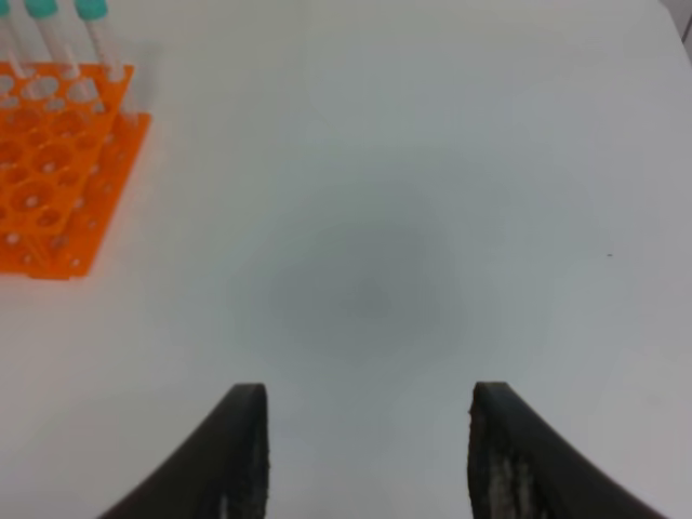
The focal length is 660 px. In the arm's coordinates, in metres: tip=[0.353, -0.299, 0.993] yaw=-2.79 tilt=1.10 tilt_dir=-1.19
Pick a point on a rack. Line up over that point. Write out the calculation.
Rack: pixel (54, 184)
Going straight down, the gripper lands: below the image
Gap right in the image ≈ -0.194 m
Gap up in the image ≈ 0.268 m
Image right, in the arm's axes = (cos(yaw), sin(yaw)) = (cos(-2.79), sin(-2.79)) = (-0.939, -0.344)
Image up, in the arm's axes = (-sin(yaw), cos(yaw)) = (0.344, -0.939)
Move = gap right * image right + gap up * image up = -0.194 * (-0.939, -0.344) + 0.268 * (0.344, -0.939) = (0.274, -0.185) m
Target = tip + move = (0.353, -0.299) + (0.274, -0.185) = (0.627, -0.484) m
Length of the move = sqrt(0.274^2 + (-0.185)^2) = 0.331 m
Lined up to begin with (within 0.02 m)? 0.331 >= 0.02, so no
